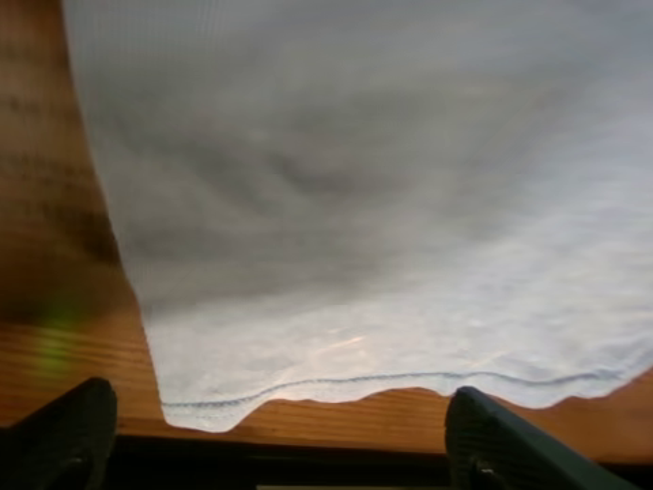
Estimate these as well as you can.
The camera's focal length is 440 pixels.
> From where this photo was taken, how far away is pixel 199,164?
That's 81 mm.
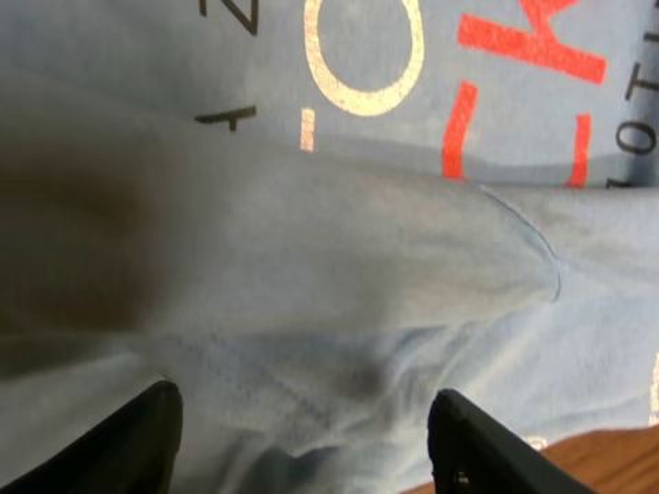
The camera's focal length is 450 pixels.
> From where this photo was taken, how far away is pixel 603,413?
That's 172 mm.
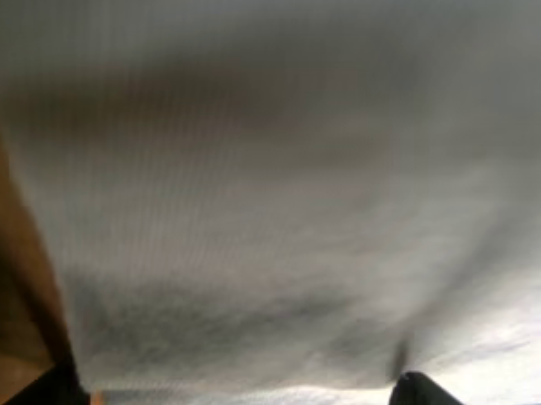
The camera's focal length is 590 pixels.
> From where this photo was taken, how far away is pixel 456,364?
That's 116 mm.
